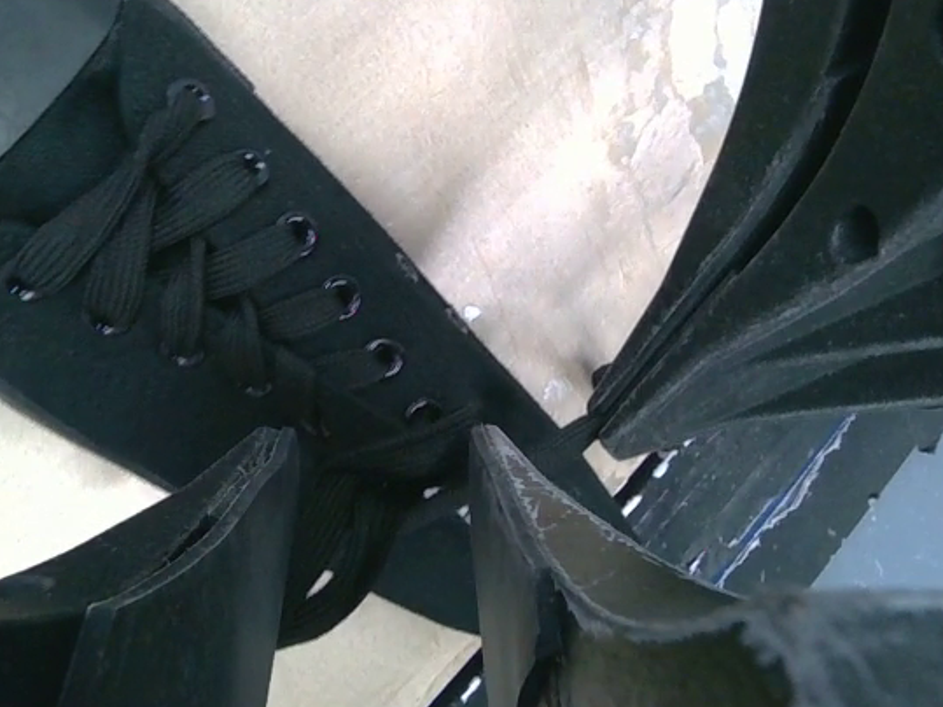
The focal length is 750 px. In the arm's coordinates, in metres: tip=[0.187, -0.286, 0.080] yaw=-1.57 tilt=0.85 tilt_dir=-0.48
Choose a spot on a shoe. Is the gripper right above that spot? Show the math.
Shoe: at (62, 196)
Where the gripper would land: (351, 426)
Gap right in the image ≈ -0.054 m
Gap up in the image ≈ 0.048 m
Image right, in the arm's axes = (cos(yaw), sin(yaw)) = (cos(-1.57), sin(-1.57)) = (0.001, -1.000)
Image up, in the arm's axes = (-sin(yaw), cos(yaw)) = (1.000, 0.001)
Move = gap right × image right + gap up × image up = -0.054 × (0.001, -1.000) + 0.048 × (1.000, 0.001) = (0.048, 0.054) m
New position = tip + move = (0.187, -0.286) + (0.048, 0.054) = (0.235, -0.232) m
Distance to move = √(0.048² + 0.054²) = 0.072 m
Lined up (within 0.02 m)? 0.072 ≥ 0.02, so no
